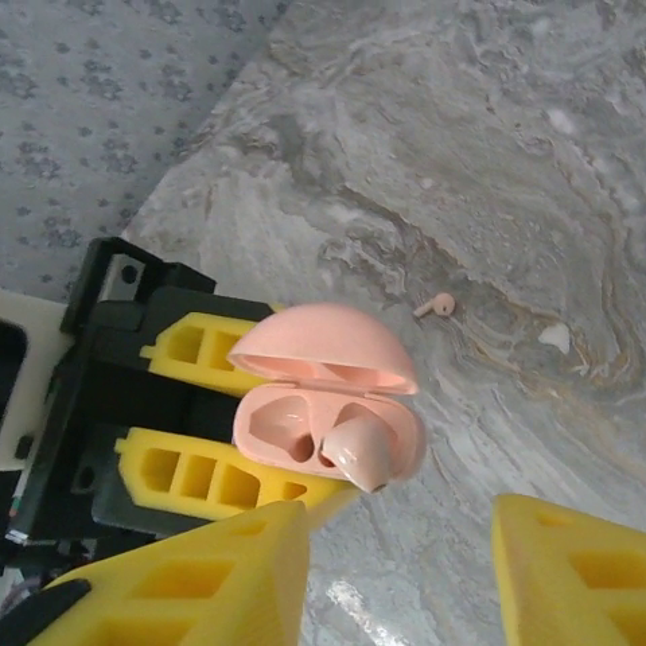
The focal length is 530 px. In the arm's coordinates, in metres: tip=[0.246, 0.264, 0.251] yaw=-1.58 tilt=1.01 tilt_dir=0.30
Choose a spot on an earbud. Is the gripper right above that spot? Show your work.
Earbud: at (355, 444)
Where the gripper would land: (593, 577)
Gap right in the picture ≈ -0.015 m
Gap up in the picture ≈ 0.018 m
Picture right, in the arm's axes = (cos(yaw), sin(yaw)) = (cos(-1.58), sin(-1.58)) = (-0.009, -1.000)
Picture up, in the arm's axes = (-sin(yaw), cos(yaw)) = (1.000, -0.009)
Move = gap right × picture right + gap up × picture up = -0.015 × (-0.009, -1.000) + 0.018 × (1.000, -0.009) = (0.018, 0.015) m
Goal = tip + move = (0.246, 0.264) + (0.018, 0.015) = (0.264, 0.279) m
Distance to move = √(0.018² + 0.015²) = 0.023 m
Lined up (within 0.02 m)? 0.023 ≥ 0.02, so no
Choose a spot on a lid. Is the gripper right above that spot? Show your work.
Lid: at (319, 343)
Where the gripper would land: (593, 577)
Gap right in the picture ≈ -0.018 m
Gap up in the picture ≈ 0.039 m
Picture right, in the arm's axes = (cos(yaw), sin(yaw)) = (cos(-1.58), sin(-1.58)) = (-0.009, -1.000)
Picture up, in the arm's axes = (-sin(yaw), cos(yaw)) = (1.000, -0.009)
Move = gap right × picture right + gap up × picture up = -0.018 × (-0.009, -1.000) + 0.039 × (1.000, -0.009) = (0.039, 0.018) m
Goal = tip + move = (0.246, 0.264) + (0.039, 0.018) = (0.285, 0.282) m
Distance to move = √(0.039² + 0.018²) = 0.043 m
Lined up (within 0.02 m)? 0.043 ≥ 0.02, so no
